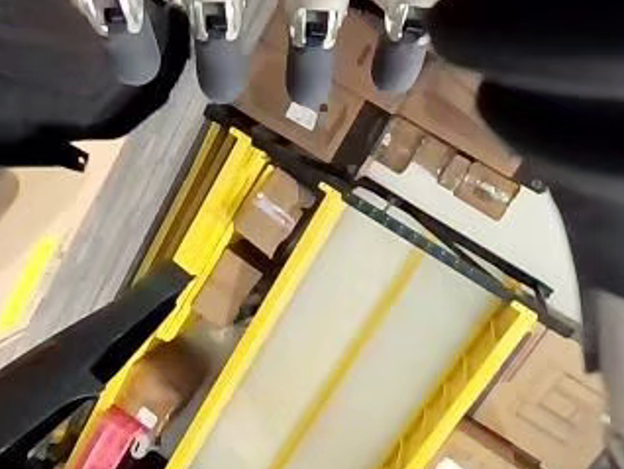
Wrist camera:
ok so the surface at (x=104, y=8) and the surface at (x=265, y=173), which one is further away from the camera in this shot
surface at (x=265, y=173)
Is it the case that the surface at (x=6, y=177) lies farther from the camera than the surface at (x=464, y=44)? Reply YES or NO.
YES
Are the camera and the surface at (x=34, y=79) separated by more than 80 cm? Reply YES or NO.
NO
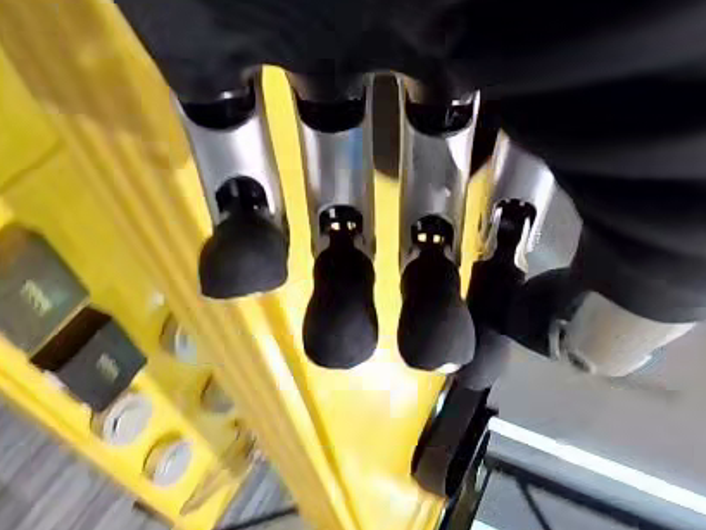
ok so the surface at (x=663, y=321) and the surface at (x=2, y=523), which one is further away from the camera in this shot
surface at (x=2, y=523)
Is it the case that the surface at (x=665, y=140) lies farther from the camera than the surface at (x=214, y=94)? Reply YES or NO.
NO
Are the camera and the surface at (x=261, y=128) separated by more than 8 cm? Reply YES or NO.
YES
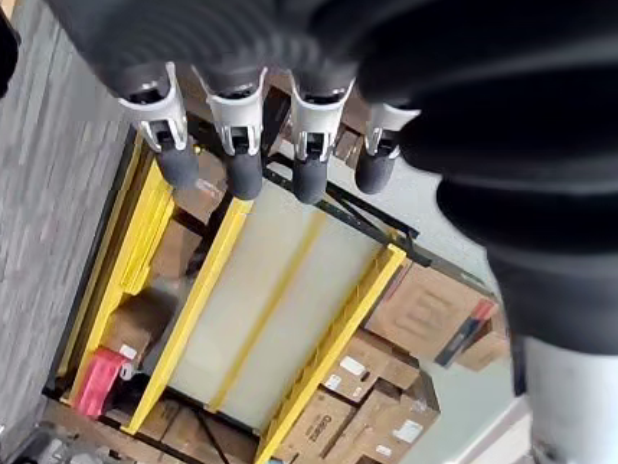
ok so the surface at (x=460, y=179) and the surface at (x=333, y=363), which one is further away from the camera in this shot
surface at (x=333, y=363)
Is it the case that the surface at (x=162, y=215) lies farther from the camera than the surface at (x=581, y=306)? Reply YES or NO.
YES
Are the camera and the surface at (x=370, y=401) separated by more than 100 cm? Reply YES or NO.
YES
